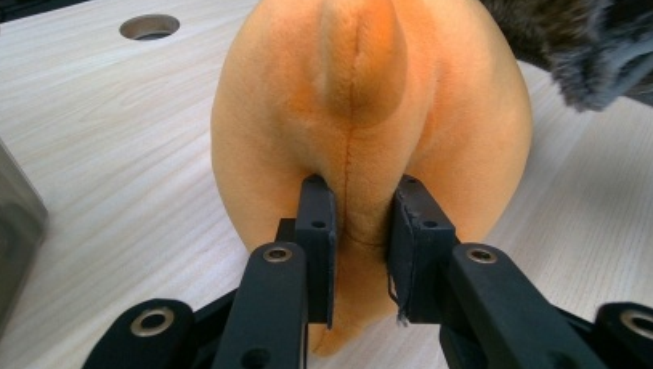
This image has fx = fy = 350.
The distance from the camera to point (219, 116) is 3.9 inches.
The distance between the camera and the orange plush toy seen at (366, 105) comes out to 3.0 inches.
The distance from the camera to point (161, 185) is 7.5 inches.
As far as I can tell, point (416, 193) is 3.4 inches from the camera.
